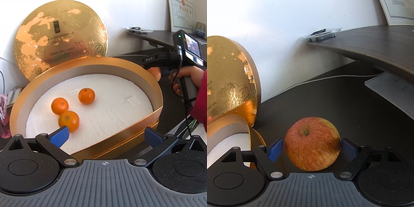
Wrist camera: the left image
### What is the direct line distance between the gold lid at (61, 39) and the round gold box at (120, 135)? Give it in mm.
Straight-line distance, the gold lid at (61, 39) to the round gold box at (120, 135): 367 millimeters.

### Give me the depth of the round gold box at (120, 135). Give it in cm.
From the viewpoint of this photo, the round gold box at (120, 135) is 17.4 centimeters away.

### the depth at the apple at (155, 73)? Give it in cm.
Seen from the camera, the apple at (155, 73) lies at a depth of 33.4 centimeters.

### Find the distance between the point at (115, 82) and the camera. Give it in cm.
The point at (115, 82) sits 37.1 centimeters from the camera.

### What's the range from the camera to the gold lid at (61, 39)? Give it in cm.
The z-distance from the camera to the gold lid at (61, 39) is 35.4 centimeters.

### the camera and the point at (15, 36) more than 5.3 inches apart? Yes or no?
Yes.

